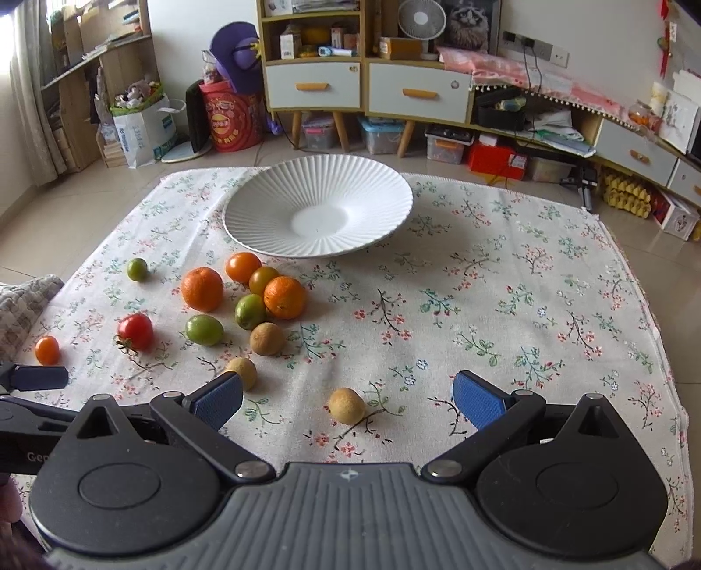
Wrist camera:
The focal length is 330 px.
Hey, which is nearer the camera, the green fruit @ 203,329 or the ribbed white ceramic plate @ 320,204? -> The green fruit.
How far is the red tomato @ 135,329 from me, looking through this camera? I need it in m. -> 0.255 m from the camera.
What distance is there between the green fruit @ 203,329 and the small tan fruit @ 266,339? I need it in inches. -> They're about 2.4 in apart.
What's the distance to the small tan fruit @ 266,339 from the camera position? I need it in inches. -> About 10.1 in from the camera.
